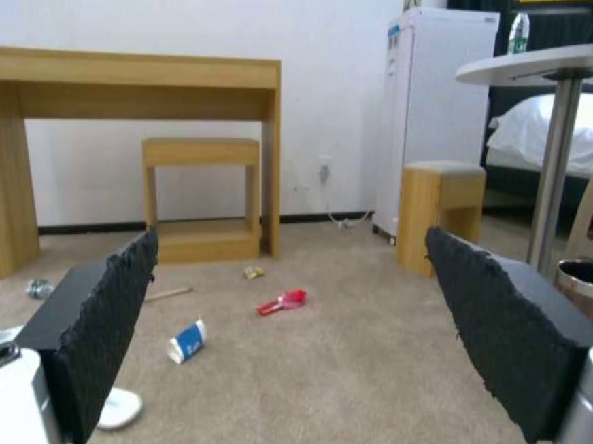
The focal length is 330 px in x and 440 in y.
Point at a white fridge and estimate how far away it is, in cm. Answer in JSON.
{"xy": [433, 116], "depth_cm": 191.0}
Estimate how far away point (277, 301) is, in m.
1.337
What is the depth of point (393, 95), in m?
1.982
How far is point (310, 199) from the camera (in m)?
2.478
